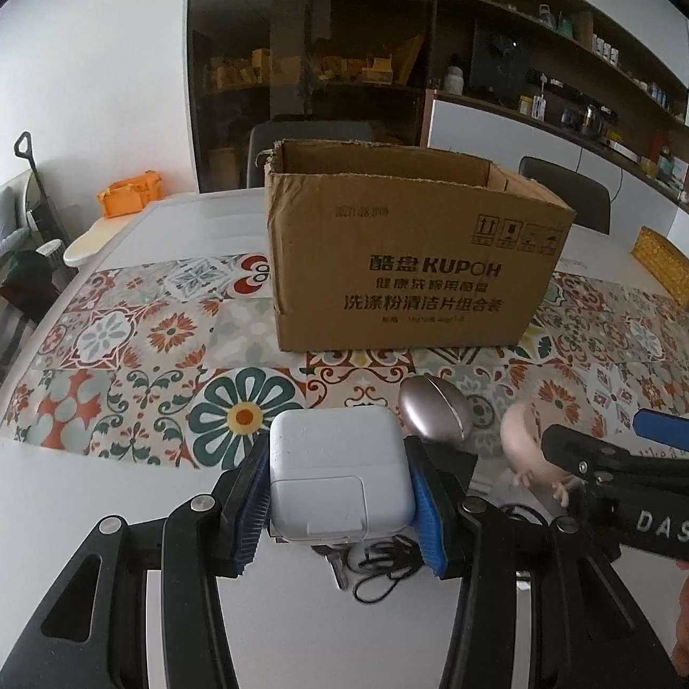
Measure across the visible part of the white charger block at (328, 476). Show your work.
Real size ≈ 4.0 cm
Opposite edges: (270, 479), (409, 472)
Size in pixels = √((409 − 270)² + (479 − 472)²) = 139 px
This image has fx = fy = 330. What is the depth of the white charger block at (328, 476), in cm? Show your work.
Depth = focal length × real size / size in pixels = 330 × 4.0 / 139 = 9.5 cm
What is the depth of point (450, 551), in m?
0.06
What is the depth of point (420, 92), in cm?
84.2
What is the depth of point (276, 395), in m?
0.25
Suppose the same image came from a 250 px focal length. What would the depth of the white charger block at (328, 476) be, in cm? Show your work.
Depth = focal length × real size / size in pixels = 250 × 4.0 / 139 = 7.2 cm
